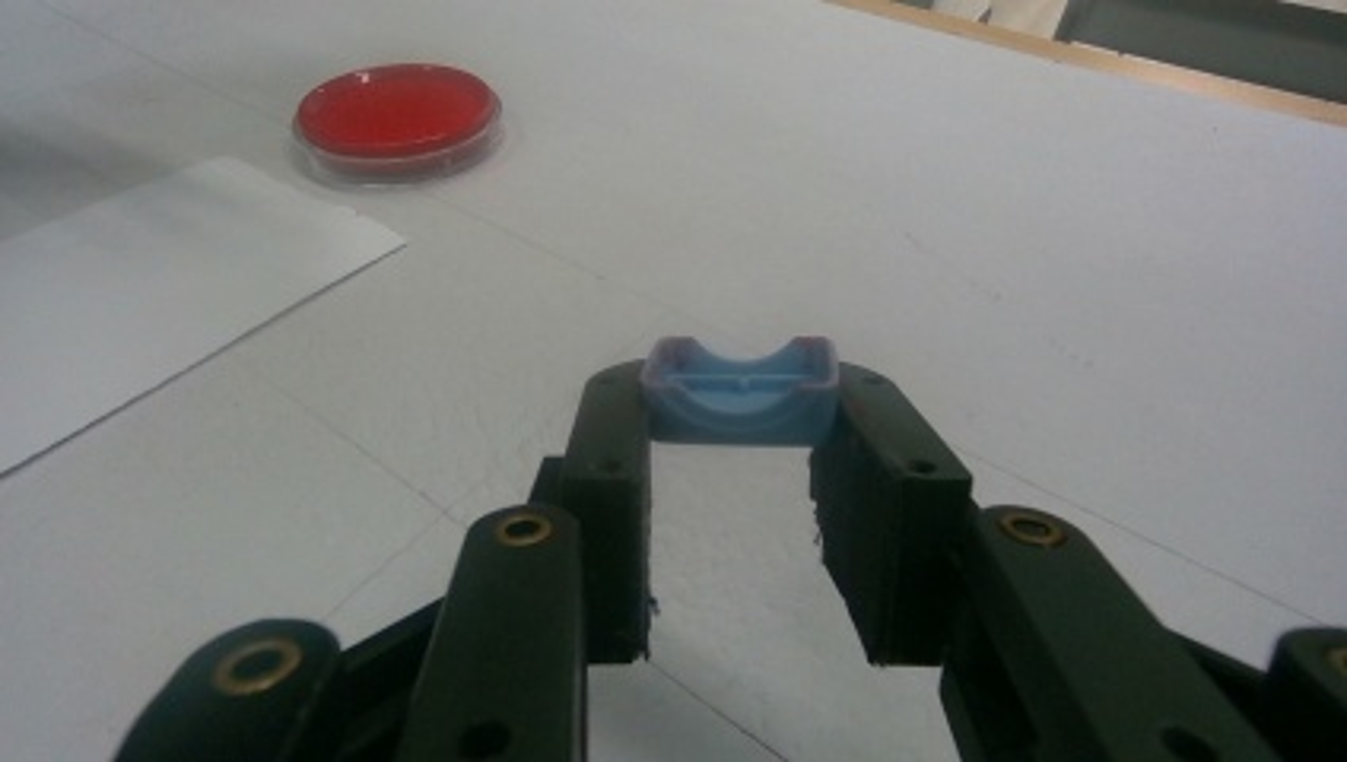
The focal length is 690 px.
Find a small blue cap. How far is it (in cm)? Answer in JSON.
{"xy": [738, 392], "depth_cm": 8.0}
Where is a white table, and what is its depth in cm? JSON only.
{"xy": [986, 207], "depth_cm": 26.3}
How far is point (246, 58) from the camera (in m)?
0.334
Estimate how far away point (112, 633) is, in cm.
13.8
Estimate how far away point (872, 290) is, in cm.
22.4
